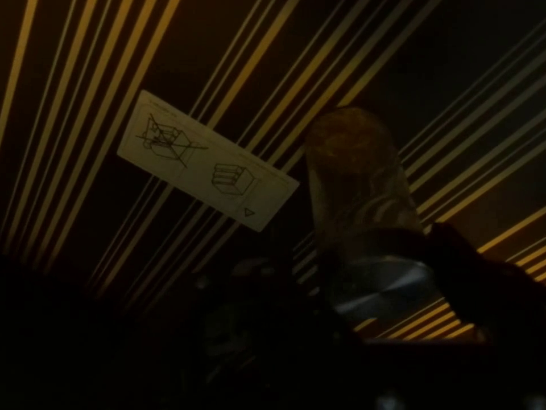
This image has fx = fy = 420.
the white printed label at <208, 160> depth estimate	244 millimetres.
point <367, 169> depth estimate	170 millimetres.
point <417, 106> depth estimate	202 millimetres.
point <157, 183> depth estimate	262 millimetres.
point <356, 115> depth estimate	203 millimetres.
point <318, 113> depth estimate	213 millimetres.
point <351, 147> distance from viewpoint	184 millimetres.
